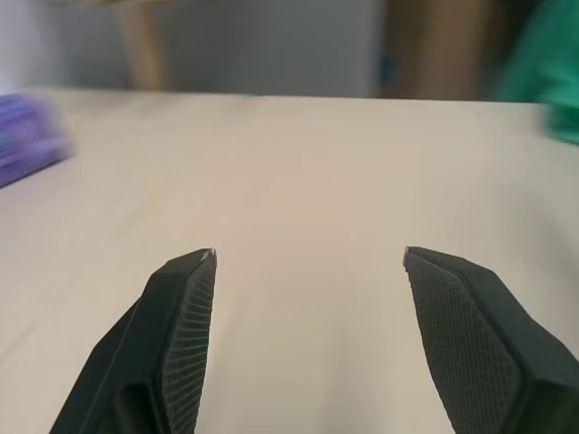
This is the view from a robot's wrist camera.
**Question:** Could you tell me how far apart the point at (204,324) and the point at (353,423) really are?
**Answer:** 0.08 m

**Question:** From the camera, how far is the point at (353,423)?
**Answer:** 0.14 m

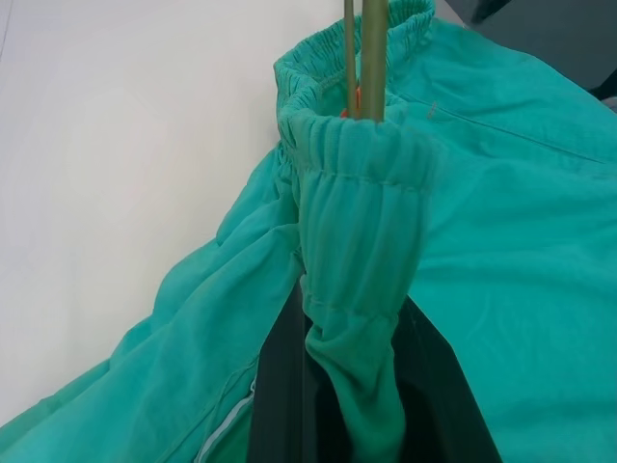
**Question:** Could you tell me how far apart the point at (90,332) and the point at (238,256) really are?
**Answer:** 0.12 m

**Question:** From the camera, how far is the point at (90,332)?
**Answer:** 0.19 m

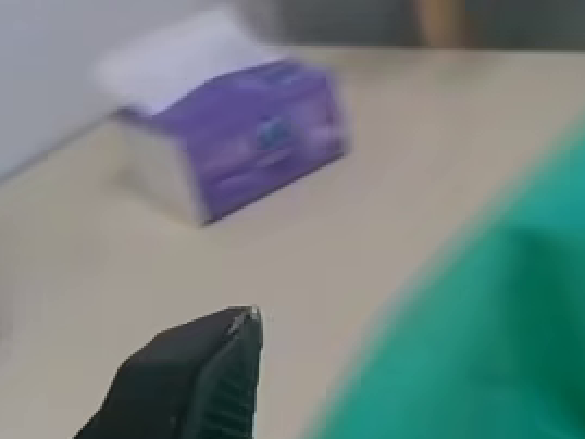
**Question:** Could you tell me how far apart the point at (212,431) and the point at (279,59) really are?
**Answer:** 0.52 m

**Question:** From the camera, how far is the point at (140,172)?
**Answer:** 0.59 m

